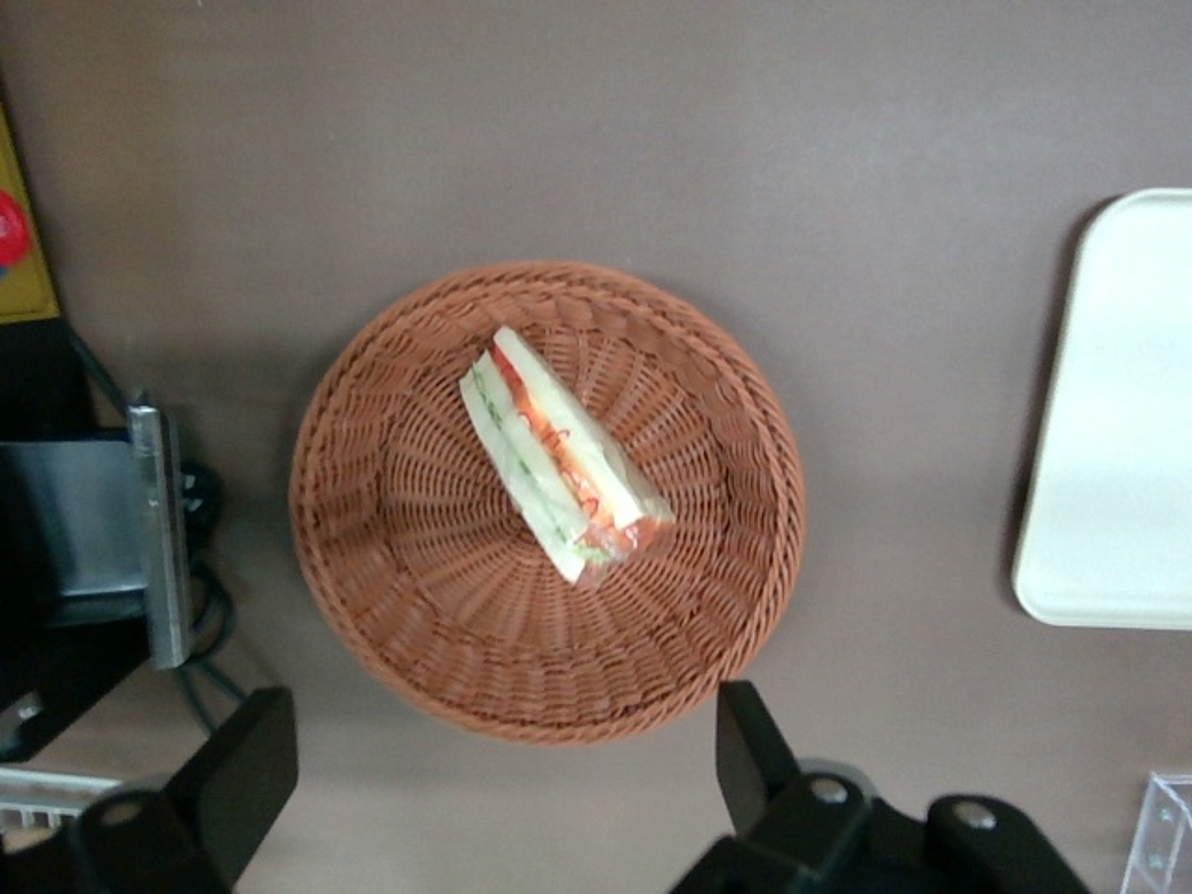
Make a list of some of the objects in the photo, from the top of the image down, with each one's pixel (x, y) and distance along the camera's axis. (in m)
wrapped sandwich: [576, 488]; 0.338 m
white plastic tray: [1107, 529]; 0.453 m
brown wicker basket: [410, 546]; 0.462 m

